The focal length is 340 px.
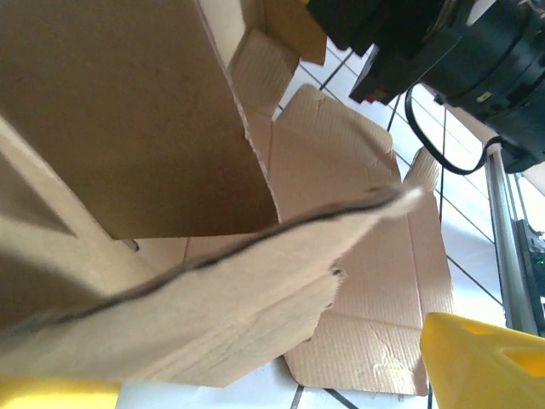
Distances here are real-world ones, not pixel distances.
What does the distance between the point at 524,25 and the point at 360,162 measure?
188 mm

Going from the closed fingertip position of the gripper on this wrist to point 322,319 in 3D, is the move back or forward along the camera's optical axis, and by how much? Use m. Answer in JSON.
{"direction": "forward", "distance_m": 0.127}

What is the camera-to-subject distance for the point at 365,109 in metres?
0.431

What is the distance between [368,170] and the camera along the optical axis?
351 millimetres

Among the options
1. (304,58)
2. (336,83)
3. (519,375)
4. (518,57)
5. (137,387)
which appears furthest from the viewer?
(336,83)

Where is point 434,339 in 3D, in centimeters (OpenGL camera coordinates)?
(4.2, -3.4, -8.5)

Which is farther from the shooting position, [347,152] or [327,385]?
[347,152]

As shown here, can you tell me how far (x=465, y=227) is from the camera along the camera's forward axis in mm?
409

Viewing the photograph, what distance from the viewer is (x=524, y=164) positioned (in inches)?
8.61

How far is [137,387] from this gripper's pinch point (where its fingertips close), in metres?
0.095

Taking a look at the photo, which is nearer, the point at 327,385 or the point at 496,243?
the point at 327,385

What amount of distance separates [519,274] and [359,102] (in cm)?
35.3

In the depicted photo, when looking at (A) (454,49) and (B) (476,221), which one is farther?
(B) (476,221)

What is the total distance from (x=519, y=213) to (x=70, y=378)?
2.147 ft

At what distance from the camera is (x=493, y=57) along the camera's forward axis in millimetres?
176

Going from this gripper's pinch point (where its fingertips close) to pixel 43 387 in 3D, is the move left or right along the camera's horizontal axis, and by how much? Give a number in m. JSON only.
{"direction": "left", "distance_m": 0.042}

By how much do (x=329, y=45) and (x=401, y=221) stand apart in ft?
0.947

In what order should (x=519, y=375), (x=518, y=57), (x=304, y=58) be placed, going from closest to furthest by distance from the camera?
1. (x=519, y=375)
2. (x=518, y=57)
3. (x=304, y=58)

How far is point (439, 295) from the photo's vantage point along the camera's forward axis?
304 millimetres

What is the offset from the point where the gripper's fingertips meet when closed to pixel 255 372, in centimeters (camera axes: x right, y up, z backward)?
(-1.0, -5.6, -8.8)

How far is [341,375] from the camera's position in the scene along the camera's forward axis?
206 mm

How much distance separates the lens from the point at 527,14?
0.176m

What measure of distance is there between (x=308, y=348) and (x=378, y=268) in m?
0.104

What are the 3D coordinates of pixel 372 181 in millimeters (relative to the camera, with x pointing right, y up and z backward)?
(104, 25, -344)

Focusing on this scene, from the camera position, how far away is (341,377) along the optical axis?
0.205 meters

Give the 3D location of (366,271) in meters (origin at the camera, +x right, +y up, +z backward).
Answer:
(0.076, -0.052, -0.268)

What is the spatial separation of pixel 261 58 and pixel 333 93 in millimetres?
152
